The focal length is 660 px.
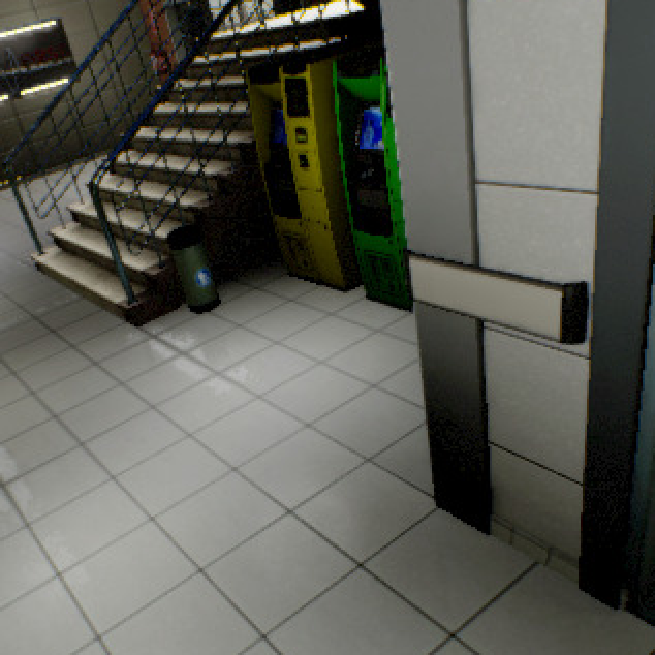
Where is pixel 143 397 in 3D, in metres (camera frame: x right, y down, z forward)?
(-1.23, 0.49, 4.27)

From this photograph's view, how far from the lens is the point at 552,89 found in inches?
71.3

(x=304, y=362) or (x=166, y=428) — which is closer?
(x=166, y=428)

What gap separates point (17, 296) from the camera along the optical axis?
21.9 ft

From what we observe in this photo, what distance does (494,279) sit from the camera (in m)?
2.12

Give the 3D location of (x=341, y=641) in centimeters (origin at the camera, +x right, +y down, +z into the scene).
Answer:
(5, 117, 233)

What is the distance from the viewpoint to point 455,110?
6.64 feet

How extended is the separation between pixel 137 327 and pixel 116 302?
0.97 ft

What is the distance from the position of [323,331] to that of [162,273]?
61.6 inches

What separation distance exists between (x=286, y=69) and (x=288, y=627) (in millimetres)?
3698

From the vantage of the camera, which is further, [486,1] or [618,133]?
[486,1]

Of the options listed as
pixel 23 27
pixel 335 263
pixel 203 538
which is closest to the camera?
pixel 203 538

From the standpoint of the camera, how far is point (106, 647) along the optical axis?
245cm

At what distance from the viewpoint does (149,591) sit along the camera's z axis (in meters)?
2.69

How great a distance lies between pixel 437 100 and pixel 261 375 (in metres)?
2.53

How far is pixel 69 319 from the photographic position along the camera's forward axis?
19.1 ft

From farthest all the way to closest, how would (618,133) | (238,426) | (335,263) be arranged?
(335,263) → (238,426) → (618,133)

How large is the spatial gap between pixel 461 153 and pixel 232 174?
12.5ft

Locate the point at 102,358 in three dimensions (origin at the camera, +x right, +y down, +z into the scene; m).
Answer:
(-1.73, 0.26, 4.94)

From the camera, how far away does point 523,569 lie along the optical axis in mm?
2513

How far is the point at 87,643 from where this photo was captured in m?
2.48

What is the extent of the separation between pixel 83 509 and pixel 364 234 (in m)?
2.61

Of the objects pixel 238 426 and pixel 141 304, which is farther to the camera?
pixel 141 304
